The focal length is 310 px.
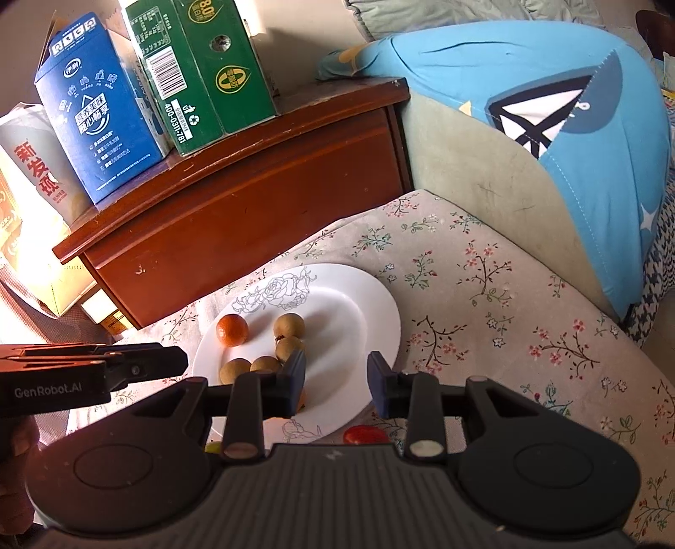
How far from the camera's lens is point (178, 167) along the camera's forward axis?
0.291 meters

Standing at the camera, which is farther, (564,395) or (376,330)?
(376,330)

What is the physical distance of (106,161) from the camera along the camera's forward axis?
0.335 metres

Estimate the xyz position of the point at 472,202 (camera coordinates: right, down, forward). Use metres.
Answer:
(0.158, -0.091, 0.322)

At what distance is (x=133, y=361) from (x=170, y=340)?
0.227m

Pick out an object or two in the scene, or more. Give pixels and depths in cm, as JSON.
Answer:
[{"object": "red cherry tomato", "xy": [366, 435], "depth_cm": 19.1}, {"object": "plate", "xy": [359, 321], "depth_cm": 28.0}]

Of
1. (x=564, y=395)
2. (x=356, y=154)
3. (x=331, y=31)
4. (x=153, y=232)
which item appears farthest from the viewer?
(x=331, y=31)

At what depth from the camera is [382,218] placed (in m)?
0.391

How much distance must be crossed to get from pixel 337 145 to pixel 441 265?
0.621 ft

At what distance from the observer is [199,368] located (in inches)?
11.19

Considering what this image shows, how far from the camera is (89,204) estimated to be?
1.288ft

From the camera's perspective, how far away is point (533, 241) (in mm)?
252

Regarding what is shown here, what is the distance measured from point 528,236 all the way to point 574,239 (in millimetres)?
60

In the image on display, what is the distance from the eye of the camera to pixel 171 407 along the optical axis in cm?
7.5

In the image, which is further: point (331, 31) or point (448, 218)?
point (331, 31)

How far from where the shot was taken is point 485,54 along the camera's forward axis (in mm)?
186

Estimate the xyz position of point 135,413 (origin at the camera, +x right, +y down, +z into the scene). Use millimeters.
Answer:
(-50, 33, 63)

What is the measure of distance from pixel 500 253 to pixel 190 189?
33.9cm
